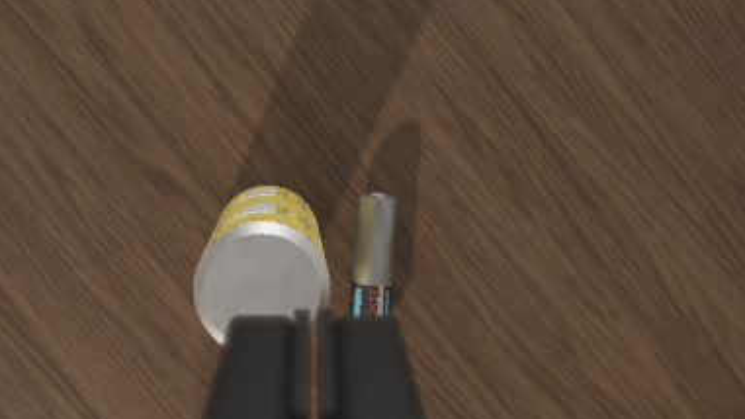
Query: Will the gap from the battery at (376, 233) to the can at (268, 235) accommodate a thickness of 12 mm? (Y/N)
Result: Y.
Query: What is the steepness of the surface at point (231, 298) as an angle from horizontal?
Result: Approx. 0°.
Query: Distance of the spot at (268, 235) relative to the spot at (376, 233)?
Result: Approx. 126 mm.
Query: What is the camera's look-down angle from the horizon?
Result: Approx. 81°.
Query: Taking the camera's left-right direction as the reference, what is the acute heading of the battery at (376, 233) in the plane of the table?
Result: Approx. 86°.
